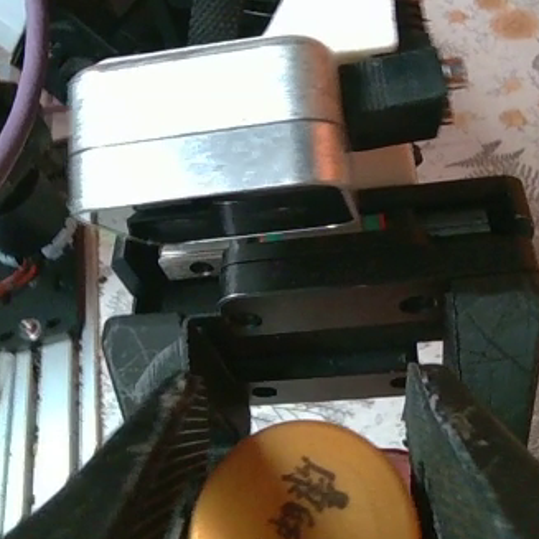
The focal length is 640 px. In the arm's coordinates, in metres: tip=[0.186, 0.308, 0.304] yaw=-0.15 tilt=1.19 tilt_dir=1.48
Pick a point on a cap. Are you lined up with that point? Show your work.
Cap: pixel (299, 516)
Going straight down, the gripper lands: below the picture
Error right in the picture ≈ 0.000 m
Error up in the picture ≈ -0.018 m, after correcting for the viewing angle (in raw pixels, the point is above the landing spot)
Picture right, in the arm's axes = (cos(yaw), sin(yaw)) = (cos(-0.15), sin(-0.15)) = (0.989, -0.149)
Picture up, in the arm's axes = (-sin(yaw), cos(yaw)) = (0.149, 0.989)
Move = error right × picture right + error up × picture up = 0.000 × (0.989, -0.149) + (-0.018) × (0.149, 0.989) = (-0.003, -0.018) m
Goal = tip + move = (0.186, 0.308) + (-0.003, -0.018) = (0.183, 0.290) m
Length of the move = √((-0.003)² + (-0.018)²) = 0.018 m
Lined up (within 0.02 m)? 0.018 < 0.02, so yes
